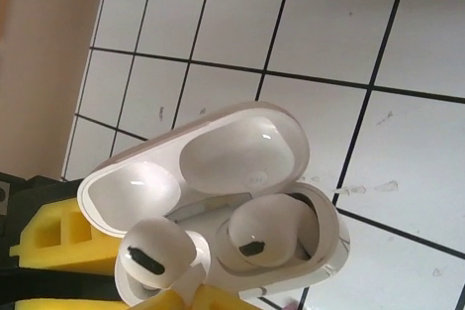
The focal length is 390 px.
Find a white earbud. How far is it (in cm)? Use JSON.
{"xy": [258, 236], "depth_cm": 8.0}
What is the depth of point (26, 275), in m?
0.130
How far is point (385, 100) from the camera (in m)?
0.296
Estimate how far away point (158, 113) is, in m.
0.465
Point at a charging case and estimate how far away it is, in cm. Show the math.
Location: (191, 175)
Edges: (174, 130), (247, 296)
Size in pixels = sqrt((247 - 174)^2 + (296 - 130)^2) = 181 px
True size: about 4.2 cm
Distance from the camera = focal length * true size / size in pixels = 390 * 4.2 / 181 = 9.0 cm
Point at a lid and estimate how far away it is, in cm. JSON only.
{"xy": [247, 149], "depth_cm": 8.7}
